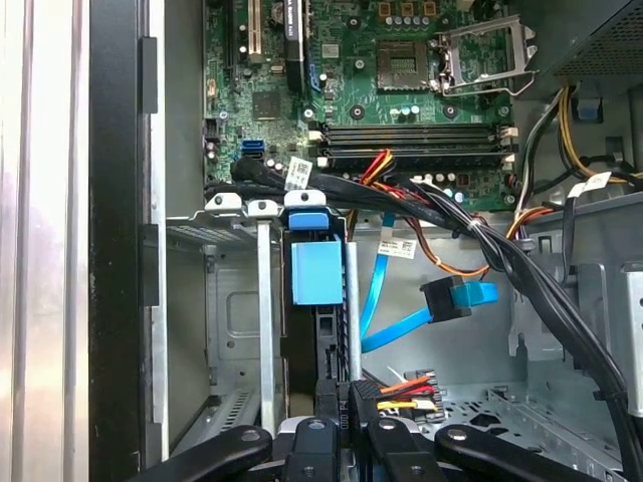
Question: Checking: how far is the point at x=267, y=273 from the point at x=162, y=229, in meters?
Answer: Straight line: 0.046 meters.

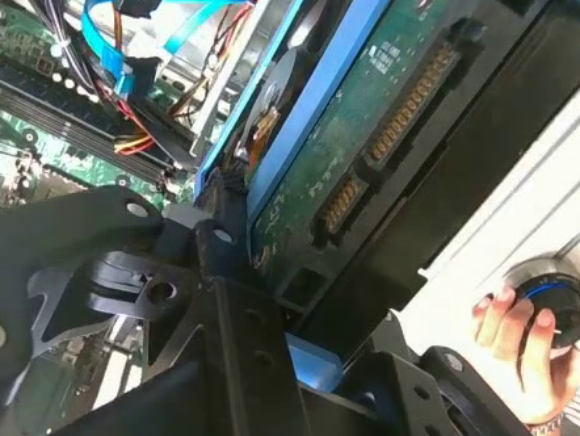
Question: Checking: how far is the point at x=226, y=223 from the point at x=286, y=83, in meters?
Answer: Straight line: 0.053 meters.

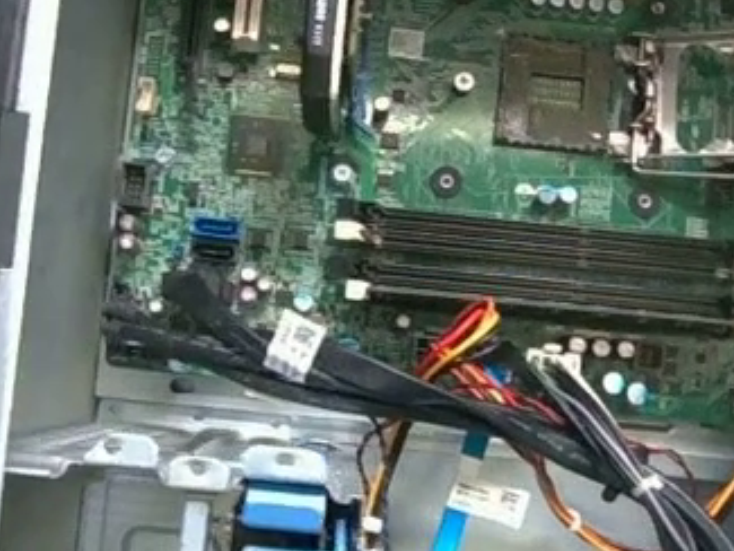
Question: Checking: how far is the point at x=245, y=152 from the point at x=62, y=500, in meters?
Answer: Straight line: 0.140 meters.

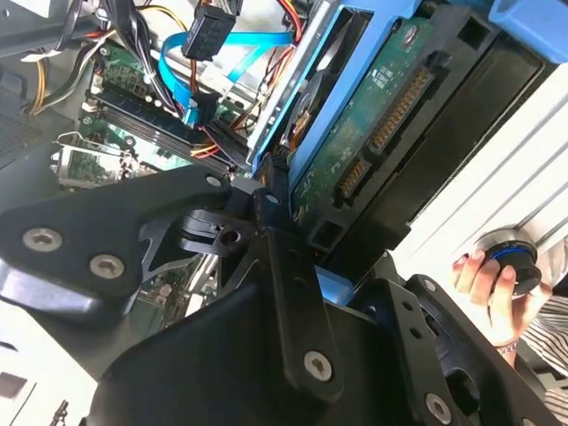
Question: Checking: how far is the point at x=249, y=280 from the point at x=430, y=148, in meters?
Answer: Straight line: 0.060 meters.

